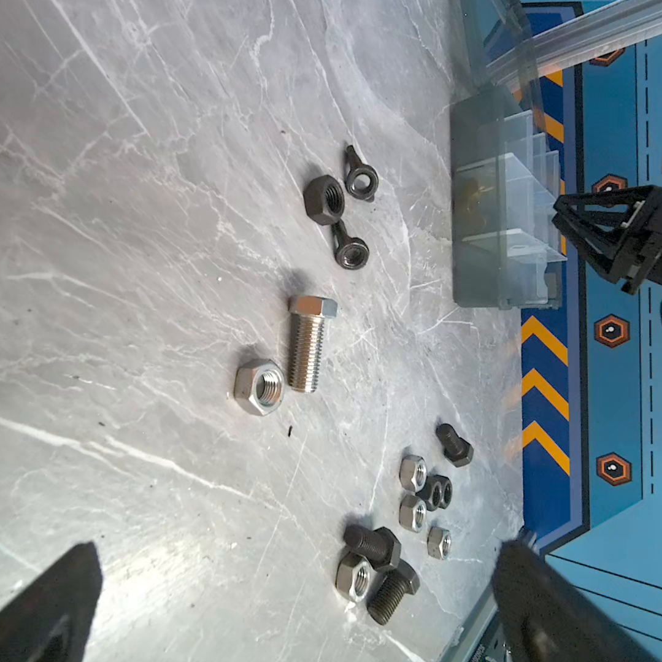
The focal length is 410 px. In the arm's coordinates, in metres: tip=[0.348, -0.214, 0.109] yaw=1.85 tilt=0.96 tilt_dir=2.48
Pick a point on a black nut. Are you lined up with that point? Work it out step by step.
Black nut: pixel (324, 196)
Spot straight below the gripper: (102, 481)
Gap right in the image ~ 0.116 m
Gap up in the image ~ 0.129 m
Image right, in the arm's axes = (cos(yaw), sin(yaw)) = (cos(1.85), sin(1.85)) = (-0.276, 0.961)
Image up, in the arm's axes = (-sin(yaw), cos(yaw)) = (-0.961, -0.276)
Move = gap right * image right + gap up * image up = 0.116 * (-0.276, 0.961) + 0.129 * (-0.961, -0.276) = (-0.156, 0.076) m
Goal = tip + move = (0.348, -0.214) + (-0.156, 0.076) = (0.192, -0.138) m
Distance to move = sqrt((-0.156)**2 + 0.076**2) = 0.174 m
Lined up (within 0.02 m)? 0.174 >= 0.02, so no
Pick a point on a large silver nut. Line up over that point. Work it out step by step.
Large silver nut: pixel (259, 390)
Spot straight below the gripper: (102, 481)
Gap right in the image ~ 0.073 m
Gap up in the image ~ 0.028 m
Image right, in the arm's axes = (cos(yaw), sin(yaw)) = (cos(1.85), sin(1.85)) = (-0.276, 0.961)
Image up, in the arm's axes = (-sin(yaw), cos(yaw)) = (-0.961, -0.276)
Move = gap right * image right + gap up * image up = 0.073 * (-0.276, 0.961) + 0.028 * (-0.961, -0.276) = (-0.047, 0.062) m
Goal = tip + move = (0.348, -0.214) + (-0.047, 0.062) = (0.301, -0.152) m
Distance to move = sqrt((-0.047)**2 + 0.062**2) = 0.078 m
Lined up to begin with (within 0.02 m)? 0.078 >= 0.02, so no
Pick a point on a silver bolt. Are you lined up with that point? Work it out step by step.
Silver bolt: pixel (311, 308)
Spot straight below the gripper: (102, 481)
Gap right in the image ~ 0.100 m
Gap up in the image ~ 0.067 m
Image right, in the arm's axes = (cos(yaw), sin(yaw)) = (cos(1.85), sin(1.85)) = (-0.276, 0.961)
Image up, in the arm's axes = (-sin(yaw), cos(yaw)) = (-0.961, -0.276)
Move = gap right * image right + gap up * image up = 0.100 * (-0.276, 0.961) + 0.067 * (-0.961, -0.276) = (-0.092, 0.078) m
Goal = tip + move = (0.348, -0.214) + (-0.092, 0.078) = (0.256, -0.136) m
Distance to move = sqrt((-0.092)**2 + 0.078**2) = 0.121 m
Lined up (within 0.02 m)? 0.121 >= 0.02, so no
